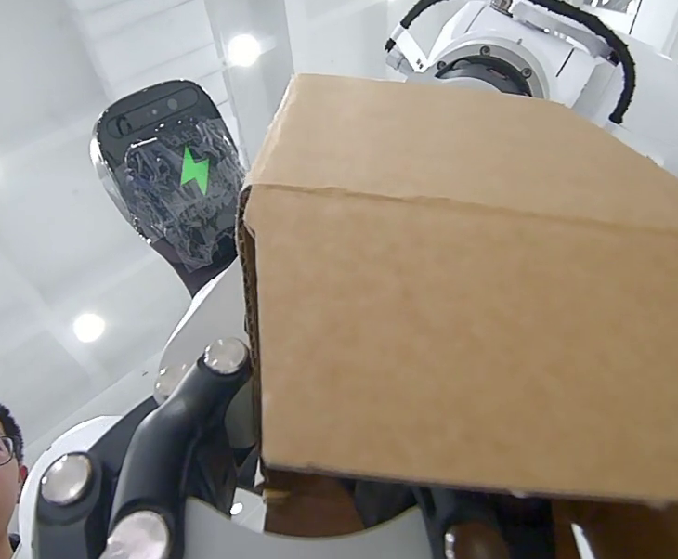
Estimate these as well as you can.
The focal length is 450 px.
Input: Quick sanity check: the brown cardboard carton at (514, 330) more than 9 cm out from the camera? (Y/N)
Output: N.
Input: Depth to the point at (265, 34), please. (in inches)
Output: About 159.5 in.
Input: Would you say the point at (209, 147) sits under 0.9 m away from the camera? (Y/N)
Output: Y.
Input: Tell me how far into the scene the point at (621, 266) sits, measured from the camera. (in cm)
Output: About 7.6 cm.
